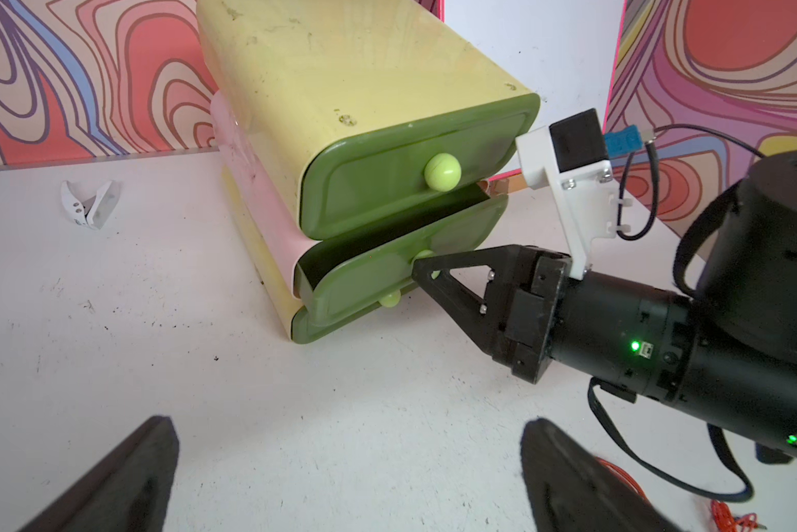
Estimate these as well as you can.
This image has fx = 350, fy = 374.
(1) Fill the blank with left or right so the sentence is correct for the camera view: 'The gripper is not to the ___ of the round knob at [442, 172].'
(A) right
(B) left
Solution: A
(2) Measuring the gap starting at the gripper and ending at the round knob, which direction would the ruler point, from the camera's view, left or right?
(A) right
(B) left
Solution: A
